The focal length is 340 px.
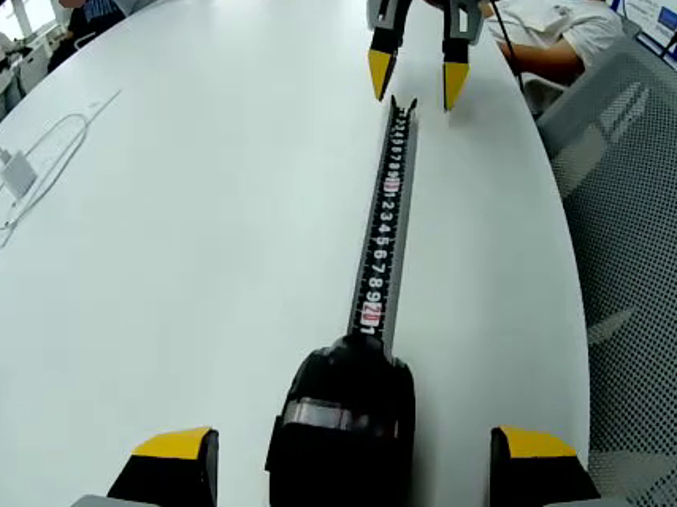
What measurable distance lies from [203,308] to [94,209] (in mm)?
184

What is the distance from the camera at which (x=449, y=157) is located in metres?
0.275

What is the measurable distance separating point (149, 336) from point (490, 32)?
0.688 metres

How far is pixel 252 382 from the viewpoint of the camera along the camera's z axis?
7.02 inches

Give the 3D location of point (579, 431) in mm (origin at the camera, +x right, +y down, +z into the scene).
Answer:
(149, 110, 147)

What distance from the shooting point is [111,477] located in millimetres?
140

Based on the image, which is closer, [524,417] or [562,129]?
[524,417]

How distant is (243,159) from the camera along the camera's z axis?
0.283 meters

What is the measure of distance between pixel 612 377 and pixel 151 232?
0.372 m

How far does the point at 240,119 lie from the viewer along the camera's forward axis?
0.319 meters

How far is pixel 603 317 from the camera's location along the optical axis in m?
0.197

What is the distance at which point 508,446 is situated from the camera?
0.265ft

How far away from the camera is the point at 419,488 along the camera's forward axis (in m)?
0.141

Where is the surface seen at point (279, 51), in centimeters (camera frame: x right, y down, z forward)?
(-9.0, -29.4, 41.9)

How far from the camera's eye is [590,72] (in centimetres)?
23.8

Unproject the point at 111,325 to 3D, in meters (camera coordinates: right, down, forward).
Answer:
(-0.166, 0.048, 0.199)

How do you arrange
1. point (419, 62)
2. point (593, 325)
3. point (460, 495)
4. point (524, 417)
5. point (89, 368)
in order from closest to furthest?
1. point (460, 495)
2. point (524, 417)
3. point (89, 368)
4. point (593, 325)
5. point (419, 62)

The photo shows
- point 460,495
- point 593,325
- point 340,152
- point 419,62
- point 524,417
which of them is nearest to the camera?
point 460,495

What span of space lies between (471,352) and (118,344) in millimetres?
234

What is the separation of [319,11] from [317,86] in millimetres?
344

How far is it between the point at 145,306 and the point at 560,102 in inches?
17.18

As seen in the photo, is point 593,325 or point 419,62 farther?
point 419,62
